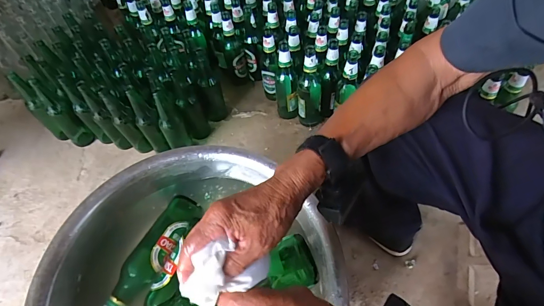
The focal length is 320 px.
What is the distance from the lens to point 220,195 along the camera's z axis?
61.5 cm

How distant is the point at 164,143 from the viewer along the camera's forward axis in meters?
0.993

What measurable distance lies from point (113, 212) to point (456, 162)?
557 millimetres

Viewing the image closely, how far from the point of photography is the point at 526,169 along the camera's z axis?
16.22 inches

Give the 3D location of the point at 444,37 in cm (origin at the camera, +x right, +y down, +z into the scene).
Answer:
(18.6, -12.4, 34.6)

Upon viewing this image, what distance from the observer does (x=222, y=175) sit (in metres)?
0.625

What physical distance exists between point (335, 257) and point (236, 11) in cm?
86.3

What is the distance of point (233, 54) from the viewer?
1.117 m

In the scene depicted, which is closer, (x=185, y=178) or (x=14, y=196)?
(x=185, y=178)

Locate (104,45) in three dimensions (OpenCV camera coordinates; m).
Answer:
(-0.496, -0.319, 0.950)

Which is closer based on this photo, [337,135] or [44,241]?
[337,135]

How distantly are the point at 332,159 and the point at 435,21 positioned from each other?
821 millimetres

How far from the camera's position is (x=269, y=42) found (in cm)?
94.8

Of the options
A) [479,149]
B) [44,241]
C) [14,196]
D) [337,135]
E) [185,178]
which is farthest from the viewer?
[14,196]

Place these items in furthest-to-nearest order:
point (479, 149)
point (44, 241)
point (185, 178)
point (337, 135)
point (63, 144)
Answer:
point (63, 144)
point (44, 241)
point (185, 178)
point (479, 149)
point (337, 135)

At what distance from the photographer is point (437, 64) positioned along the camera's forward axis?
35.1cm

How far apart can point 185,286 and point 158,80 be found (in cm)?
74.5

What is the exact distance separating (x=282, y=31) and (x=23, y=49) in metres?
0.884

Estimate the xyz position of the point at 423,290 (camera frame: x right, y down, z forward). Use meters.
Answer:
(0.343, 0.312, 0.727)

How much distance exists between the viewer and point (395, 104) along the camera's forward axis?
0.358 m

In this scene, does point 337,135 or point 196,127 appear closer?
point 337,135

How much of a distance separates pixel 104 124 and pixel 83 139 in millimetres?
190

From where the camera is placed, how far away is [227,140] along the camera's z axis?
1027 mm
